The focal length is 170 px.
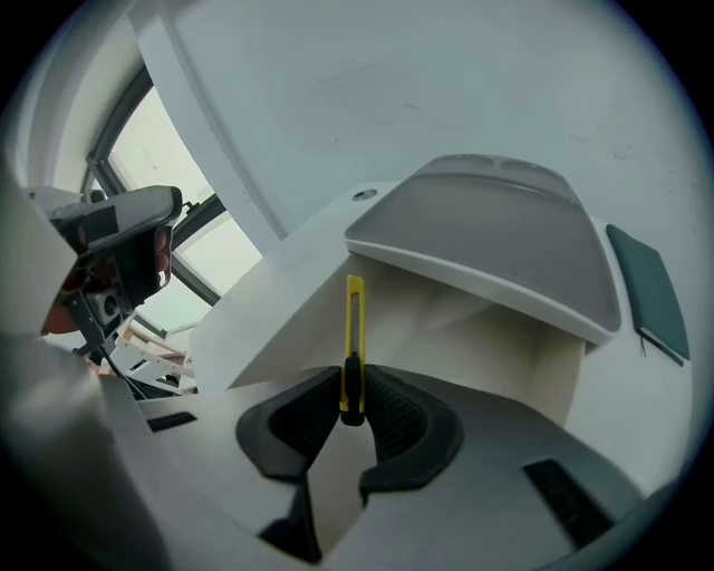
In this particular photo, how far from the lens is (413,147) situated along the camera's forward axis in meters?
0.42

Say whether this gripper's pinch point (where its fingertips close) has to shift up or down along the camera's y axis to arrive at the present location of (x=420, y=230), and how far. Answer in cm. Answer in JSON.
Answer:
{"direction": "up", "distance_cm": 9.2}

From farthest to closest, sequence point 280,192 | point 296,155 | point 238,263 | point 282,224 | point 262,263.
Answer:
point 238,263 > point 282,224 > point 280,192 > point 296,155 > point 262,263

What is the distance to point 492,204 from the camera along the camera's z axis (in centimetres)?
11.1

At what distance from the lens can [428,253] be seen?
3.88 inches

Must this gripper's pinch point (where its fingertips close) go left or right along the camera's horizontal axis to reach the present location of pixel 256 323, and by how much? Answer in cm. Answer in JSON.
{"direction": "left", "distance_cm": 14.9}

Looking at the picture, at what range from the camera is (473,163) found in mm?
175

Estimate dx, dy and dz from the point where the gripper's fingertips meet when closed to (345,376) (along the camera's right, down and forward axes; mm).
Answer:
(-1, 9, -3)

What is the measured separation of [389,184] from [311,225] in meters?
0.23

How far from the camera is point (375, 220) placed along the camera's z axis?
14.1 cm

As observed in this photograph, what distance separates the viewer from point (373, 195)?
387 millimetres

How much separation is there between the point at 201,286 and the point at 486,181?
161.1cm

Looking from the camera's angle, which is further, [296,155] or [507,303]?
[296,155]

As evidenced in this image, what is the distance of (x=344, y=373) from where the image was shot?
10.5 cm

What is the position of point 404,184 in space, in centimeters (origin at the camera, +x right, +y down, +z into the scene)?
(5.5, -11.6, 17.7)

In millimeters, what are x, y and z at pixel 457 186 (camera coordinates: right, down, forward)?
(102, -98, 143)

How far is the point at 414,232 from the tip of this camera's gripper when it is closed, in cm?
10.2

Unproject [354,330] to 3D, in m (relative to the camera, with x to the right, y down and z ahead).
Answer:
(-0.002, 0.032, 0.112)

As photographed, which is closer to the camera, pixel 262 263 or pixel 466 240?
pixel 466 240

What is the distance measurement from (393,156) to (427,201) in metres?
0.43

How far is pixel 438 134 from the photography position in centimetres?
38.2

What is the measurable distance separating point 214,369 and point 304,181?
0.53 m

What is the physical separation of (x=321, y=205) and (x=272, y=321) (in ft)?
1.45

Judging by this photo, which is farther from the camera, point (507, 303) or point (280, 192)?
point (280, 192)

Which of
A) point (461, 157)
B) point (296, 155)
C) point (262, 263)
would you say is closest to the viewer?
point (461, 157)

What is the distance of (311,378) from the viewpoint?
0.292 feet

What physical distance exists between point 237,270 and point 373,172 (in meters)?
1.08
